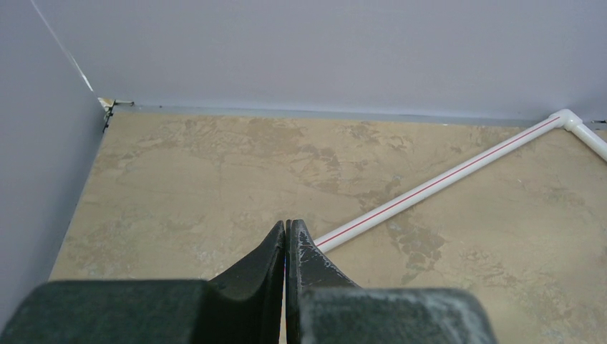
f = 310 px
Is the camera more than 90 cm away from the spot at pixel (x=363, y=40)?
no
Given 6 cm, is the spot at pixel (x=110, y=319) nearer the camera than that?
yes
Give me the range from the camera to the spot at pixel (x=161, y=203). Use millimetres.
Looks like 513 mm.
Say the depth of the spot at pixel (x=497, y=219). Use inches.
Roughly 22.1 in.
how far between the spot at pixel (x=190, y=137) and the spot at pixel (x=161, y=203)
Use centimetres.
14.2 cm
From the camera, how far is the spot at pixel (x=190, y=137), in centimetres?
I'd estimate 58.7 cm.
